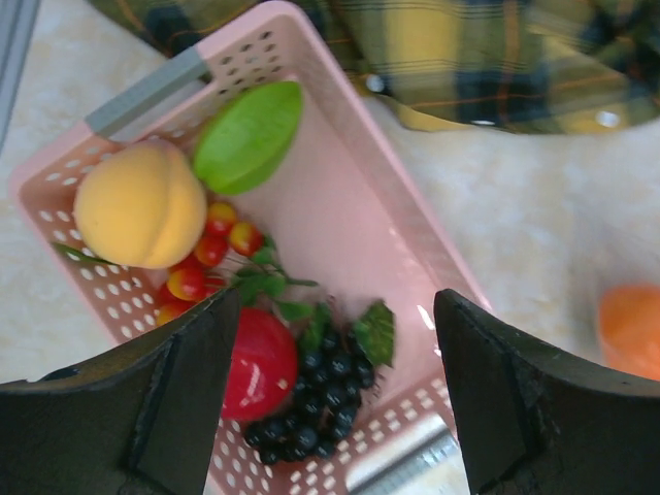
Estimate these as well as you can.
Give me the fingertip distance to the shirt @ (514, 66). Report lengths in centimetres. Number only.
=> 25.3
Going 40 cm along the direction the fingers point: short of the pink basket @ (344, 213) still? (yes/no)
=> No
